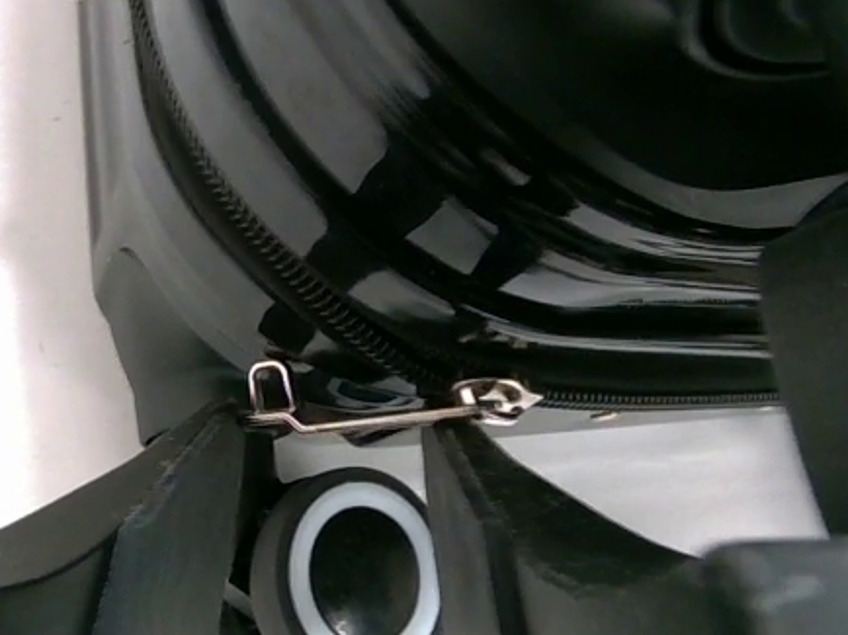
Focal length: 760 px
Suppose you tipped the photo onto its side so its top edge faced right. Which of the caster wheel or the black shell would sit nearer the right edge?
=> the black shell
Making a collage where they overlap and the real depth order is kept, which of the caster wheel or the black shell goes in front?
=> the black shell
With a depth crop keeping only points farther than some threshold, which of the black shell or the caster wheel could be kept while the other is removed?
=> the caster wheel
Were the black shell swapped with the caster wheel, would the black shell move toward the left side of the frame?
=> yes
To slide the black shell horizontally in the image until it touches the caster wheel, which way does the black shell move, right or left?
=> left
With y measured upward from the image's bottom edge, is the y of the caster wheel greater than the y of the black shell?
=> no
